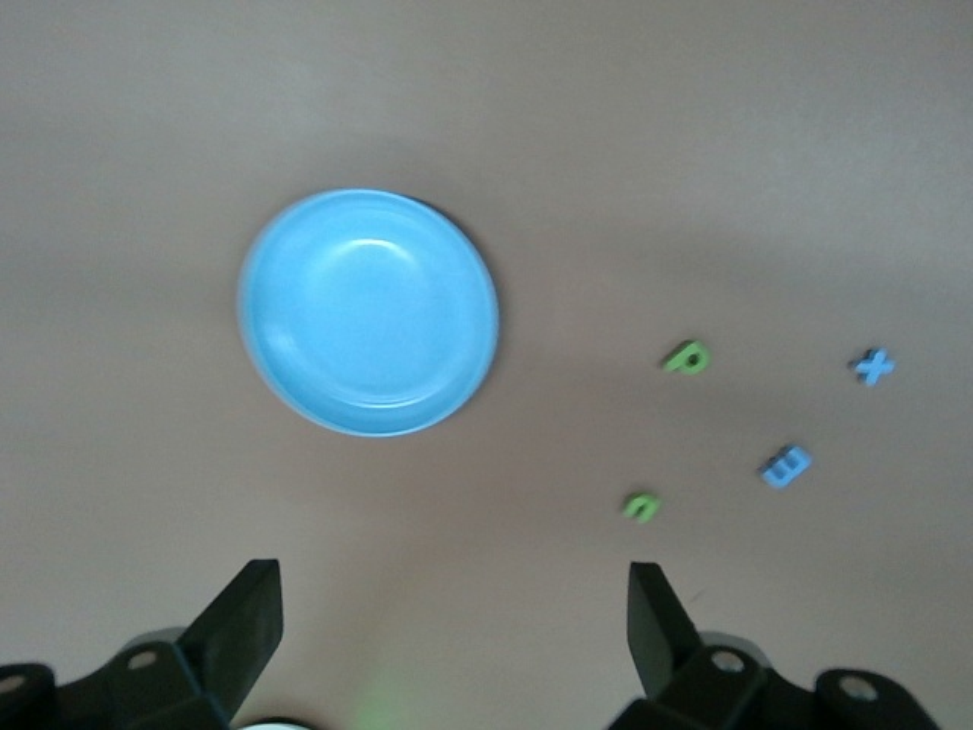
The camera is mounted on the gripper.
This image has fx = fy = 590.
The gap from the gripper tips to the blue plate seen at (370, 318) is around 0.349m.
